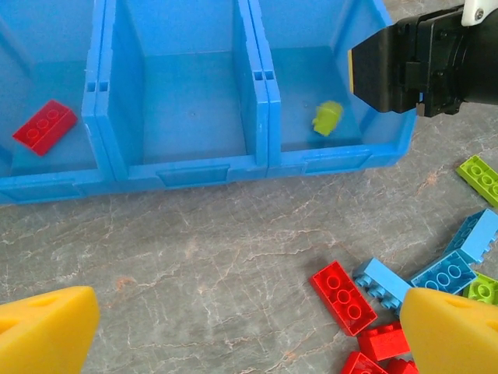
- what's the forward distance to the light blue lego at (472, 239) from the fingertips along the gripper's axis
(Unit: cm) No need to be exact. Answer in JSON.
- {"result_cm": 19}
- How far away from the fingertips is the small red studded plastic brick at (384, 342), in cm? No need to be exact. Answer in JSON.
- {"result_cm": 24}
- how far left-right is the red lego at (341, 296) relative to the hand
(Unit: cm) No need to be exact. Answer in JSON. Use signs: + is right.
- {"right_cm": 9}
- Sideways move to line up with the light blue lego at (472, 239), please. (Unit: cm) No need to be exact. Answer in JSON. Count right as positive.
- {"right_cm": 23}
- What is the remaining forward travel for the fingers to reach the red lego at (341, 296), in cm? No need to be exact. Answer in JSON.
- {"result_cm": 16}
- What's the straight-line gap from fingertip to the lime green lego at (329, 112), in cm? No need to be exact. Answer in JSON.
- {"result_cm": 32}
